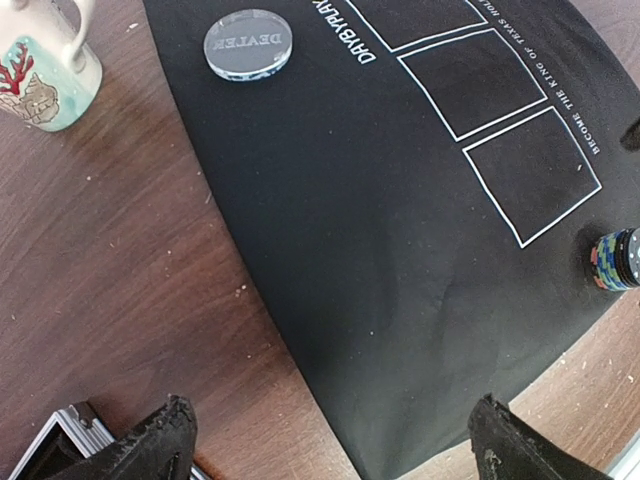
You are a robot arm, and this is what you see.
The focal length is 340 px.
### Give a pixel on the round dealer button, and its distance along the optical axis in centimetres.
(248, 42), 19.0 centimeters

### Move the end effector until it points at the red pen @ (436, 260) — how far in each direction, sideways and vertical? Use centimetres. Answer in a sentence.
The camera can't see the red pen from here.

